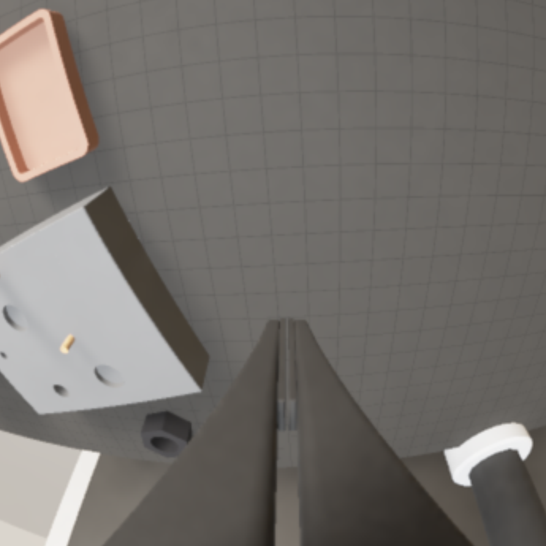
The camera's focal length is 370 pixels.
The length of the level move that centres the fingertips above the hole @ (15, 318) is 18 centimetres.
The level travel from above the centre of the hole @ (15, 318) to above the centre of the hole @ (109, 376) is 7 centimetres.
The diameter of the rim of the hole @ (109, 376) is 2 centimetres.
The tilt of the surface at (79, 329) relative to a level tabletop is 2°.
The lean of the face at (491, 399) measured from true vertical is 90°.
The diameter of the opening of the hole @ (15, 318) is 2 centimetres.
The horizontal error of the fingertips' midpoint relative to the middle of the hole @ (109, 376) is 15 centimetres.
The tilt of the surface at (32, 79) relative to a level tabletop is 0°.
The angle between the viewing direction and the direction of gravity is 31°.
